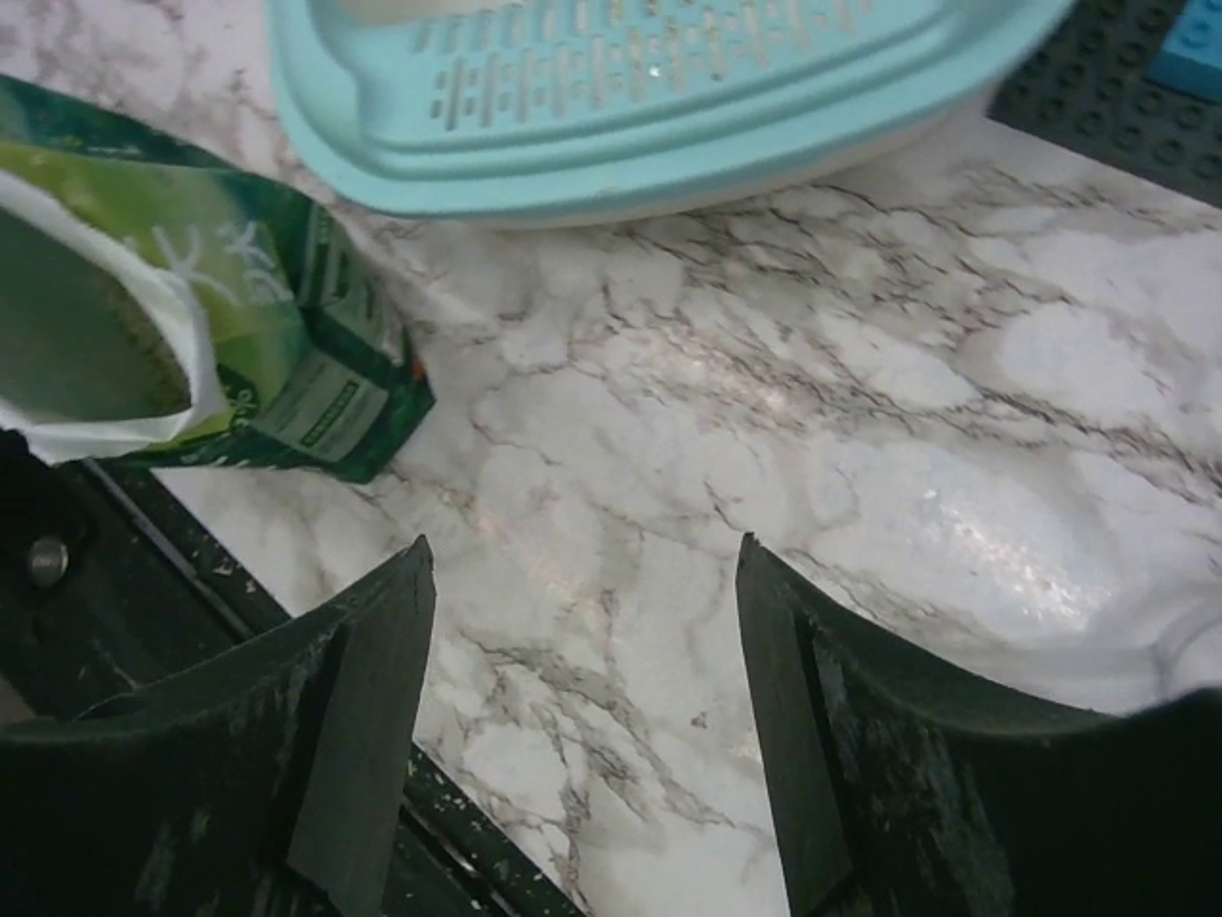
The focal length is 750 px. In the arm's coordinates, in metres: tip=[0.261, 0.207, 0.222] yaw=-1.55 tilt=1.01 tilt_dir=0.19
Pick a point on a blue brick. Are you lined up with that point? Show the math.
Blue brick: pixel (1186, 65)
Where the gripper would land, going straight down: (720, 554)
Gap right in the picture: about 0.191 m
Gap up in the picture: about 0.189 m
Picture right, in the arm's axes = (cos(yaw), sin(yaw)) = (cos(-1.55), sin(-1.55)) = (0.021, -1.000)
Picture up, in the arm's axes = (-sin(yaw), cos(yaw)) = (1.000, 0.021)
Move = gap right * picture right + gap up * picture up = 0.191 * (0.021, -1.000) + 0.189 * (1.000, 0.021) = (0.193, -0.187) m
New position = tip + move = (0.261, 0.207) + (0.193, -0.187) = (0.454, 0.020) m
Length of the move = sqrt(0.193^2 + (-0.187)^2) = 0.269 m
Lined up (within 0.02 m)? 0.269 >= 0.02, so no
